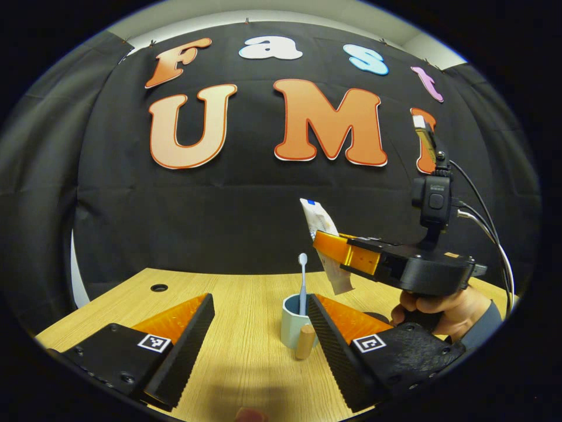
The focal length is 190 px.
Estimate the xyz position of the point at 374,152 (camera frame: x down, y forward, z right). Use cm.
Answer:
(-23.0, 56.7, 33.0)

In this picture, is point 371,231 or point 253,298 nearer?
point 253,298

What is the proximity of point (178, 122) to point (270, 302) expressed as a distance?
2.266ft

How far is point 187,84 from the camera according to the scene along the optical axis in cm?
46.9

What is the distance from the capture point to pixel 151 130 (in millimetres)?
493

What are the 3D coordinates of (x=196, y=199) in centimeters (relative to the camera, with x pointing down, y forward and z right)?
(-4.2, 54.6, -26.3)

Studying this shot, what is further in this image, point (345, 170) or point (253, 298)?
point (345, 170)

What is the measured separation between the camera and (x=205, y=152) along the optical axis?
20.52 inches

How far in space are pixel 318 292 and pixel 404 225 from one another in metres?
0.461

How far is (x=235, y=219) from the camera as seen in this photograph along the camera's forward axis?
0.572m

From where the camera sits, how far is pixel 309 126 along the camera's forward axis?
1.769ft

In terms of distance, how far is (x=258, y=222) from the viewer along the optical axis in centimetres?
58.2

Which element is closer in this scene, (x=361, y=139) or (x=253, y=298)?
(x=253, y=298)

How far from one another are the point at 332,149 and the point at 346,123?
0.412 feet

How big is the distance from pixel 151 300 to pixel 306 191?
58.7 cm

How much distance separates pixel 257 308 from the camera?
0.403 m

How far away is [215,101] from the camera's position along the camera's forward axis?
0.494m

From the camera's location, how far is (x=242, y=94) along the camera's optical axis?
0.499 metres

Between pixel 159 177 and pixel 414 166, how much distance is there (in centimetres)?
91.6

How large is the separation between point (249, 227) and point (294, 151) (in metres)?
0.303

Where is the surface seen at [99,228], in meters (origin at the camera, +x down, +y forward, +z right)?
(0.070, 0.448, -0.668)
